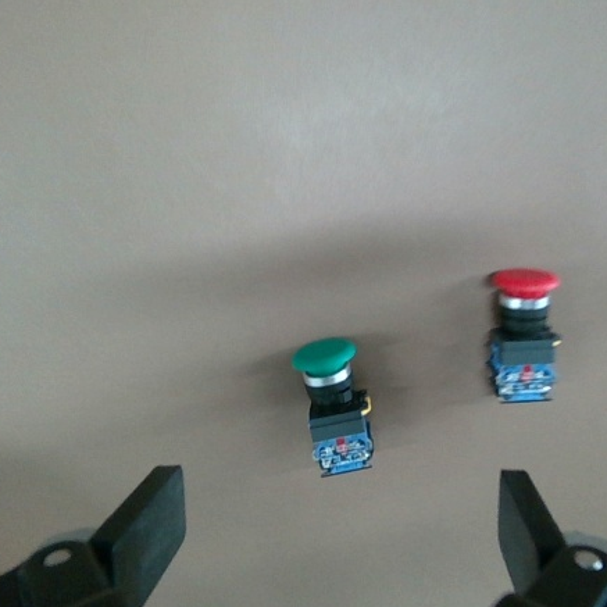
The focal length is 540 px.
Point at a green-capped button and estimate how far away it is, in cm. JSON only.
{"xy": [325, 356], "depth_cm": 32.2}
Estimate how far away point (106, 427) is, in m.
0.343
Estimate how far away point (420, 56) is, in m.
0.311
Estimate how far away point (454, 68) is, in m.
0.314
